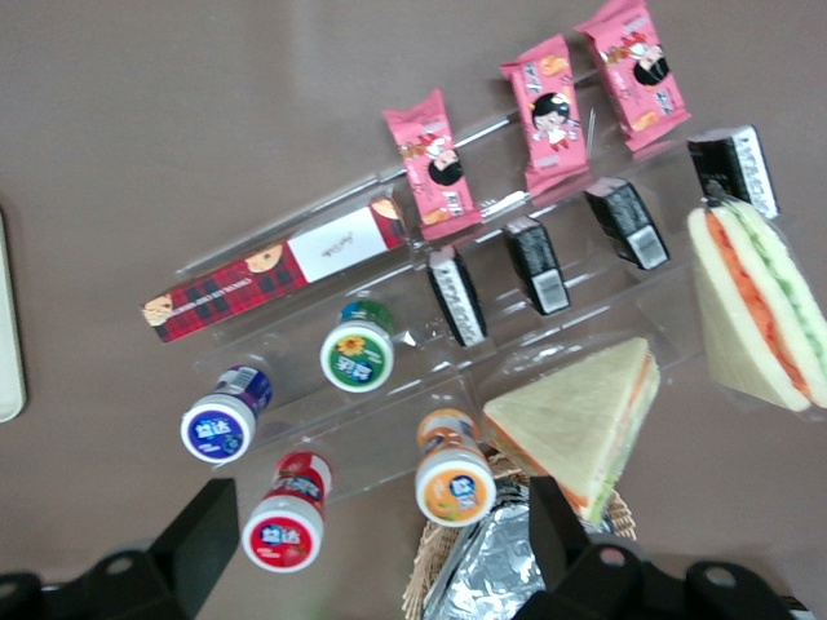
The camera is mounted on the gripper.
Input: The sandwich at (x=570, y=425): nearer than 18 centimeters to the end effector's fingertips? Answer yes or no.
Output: No.
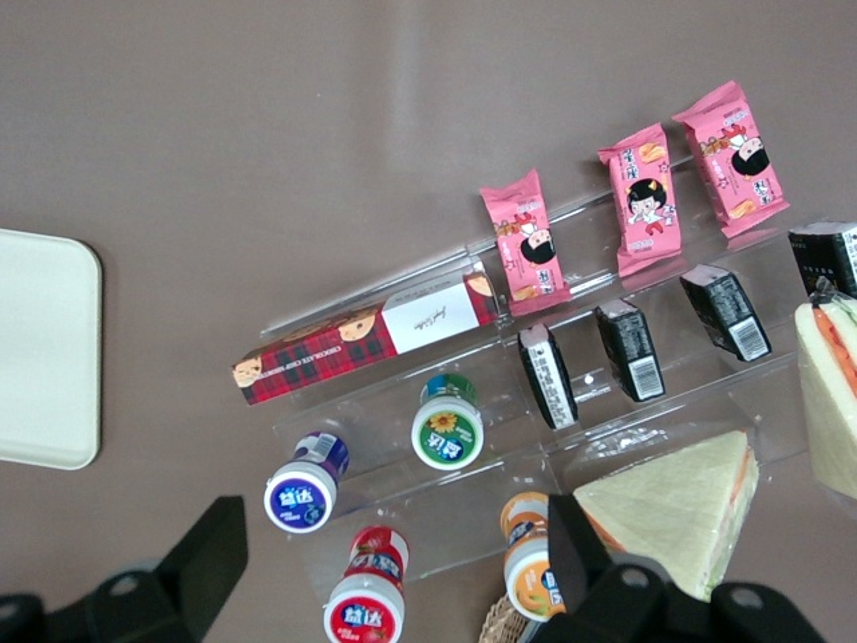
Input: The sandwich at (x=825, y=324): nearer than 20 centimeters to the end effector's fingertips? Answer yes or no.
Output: No.
